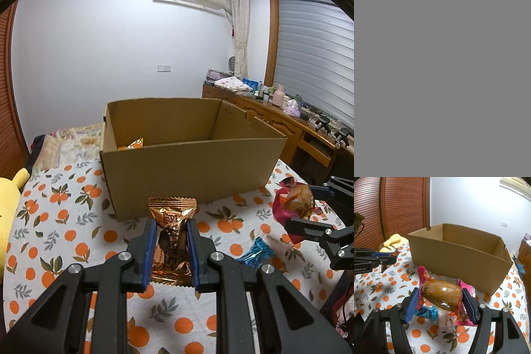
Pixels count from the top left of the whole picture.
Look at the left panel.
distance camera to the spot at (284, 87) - 50.3 inches.
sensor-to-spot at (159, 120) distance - 15.5 inches.
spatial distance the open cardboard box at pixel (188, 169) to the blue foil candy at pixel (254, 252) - 5.7 inches.
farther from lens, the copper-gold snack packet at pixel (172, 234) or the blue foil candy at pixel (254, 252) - The blue foil candy.
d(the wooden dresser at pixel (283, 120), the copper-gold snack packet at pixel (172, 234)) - 58.4 inches.
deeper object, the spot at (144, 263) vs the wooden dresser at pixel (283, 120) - The wooden dresser at pixel (283, 120).
